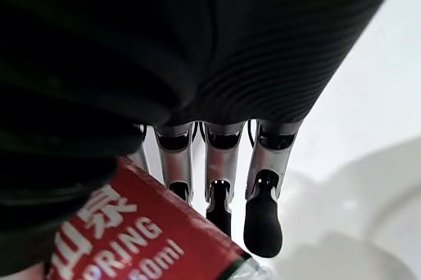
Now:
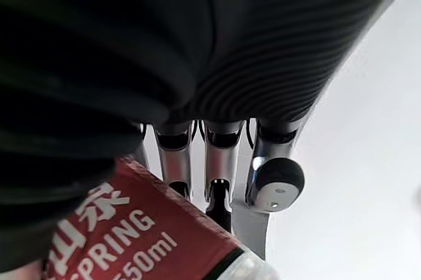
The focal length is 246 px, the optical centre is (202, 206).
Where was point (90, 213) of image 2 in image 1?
moved
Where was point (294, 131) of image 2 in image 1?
on the gripper
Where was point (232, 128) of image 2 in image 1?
on the gripper
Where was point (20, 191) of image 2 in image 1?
on the gripper
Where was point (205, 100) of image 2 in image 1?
on the gripper
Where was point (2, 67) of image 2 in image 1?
on the gripper
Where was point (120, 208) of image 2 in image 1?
moved
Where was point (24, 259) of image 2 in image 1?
on the gripper
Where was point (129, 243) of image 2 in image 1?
moved
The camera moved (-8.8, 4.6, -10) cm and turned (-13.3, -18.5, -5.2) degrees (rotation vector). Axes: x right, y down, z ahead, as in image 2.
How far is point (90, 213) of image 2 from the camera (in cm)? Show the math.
Match in image 1: it moved, so can't triangulate
Estimated depth ≈ 7.8 cm
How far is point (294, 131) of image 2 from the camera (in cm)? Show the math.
Match in image 1: it moves with the camera, so can't triangulate
Estimated depth ≈ 10.2 cm
